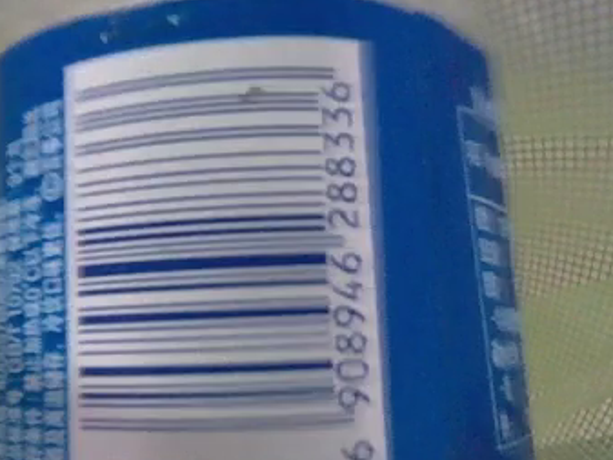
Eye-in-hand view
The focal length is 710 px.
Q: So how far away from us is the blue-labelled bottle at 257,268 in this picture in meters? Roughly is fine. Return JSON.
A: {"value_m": 0.06}
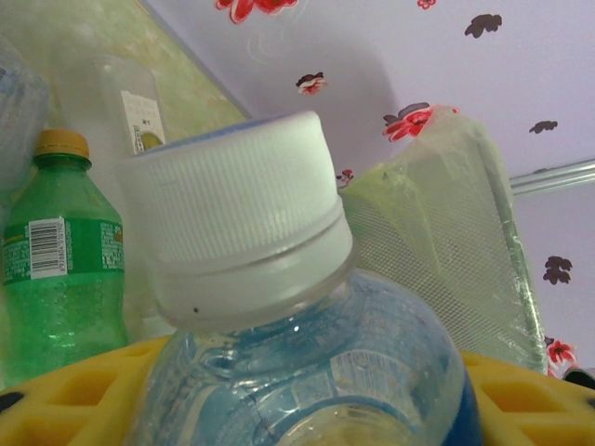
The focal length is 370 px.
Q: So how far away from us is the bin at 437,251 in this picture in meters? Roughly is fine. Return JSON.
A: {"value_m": 0.31}
